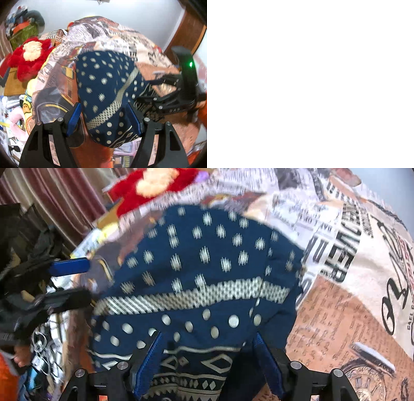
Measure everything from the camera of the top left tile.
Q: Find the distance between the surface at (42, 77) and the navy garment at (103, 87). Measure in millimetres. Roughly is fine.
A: Straight line: 166 mm.
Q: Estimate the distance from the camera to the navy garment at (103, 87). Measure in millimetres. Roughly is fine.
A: Looks like 150 mm.
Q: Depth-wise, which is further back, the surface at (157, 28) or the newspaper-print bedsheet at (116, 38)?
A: The farther one is the surface at (157, 28).
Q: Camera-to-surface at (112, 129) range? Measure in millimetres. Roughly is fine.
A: Estimated at 123 mm.
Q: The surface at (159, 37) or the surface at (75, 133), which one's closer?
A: The surface at (75, 133) is in front.
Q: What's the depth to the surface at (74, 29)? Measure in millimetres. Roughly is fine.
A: It's roughly 413 mm from the lens.
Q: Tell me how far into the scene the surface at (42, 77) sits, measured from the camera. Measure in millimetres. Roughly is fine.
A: The camera is 166 mm from the surface at (42, 77).
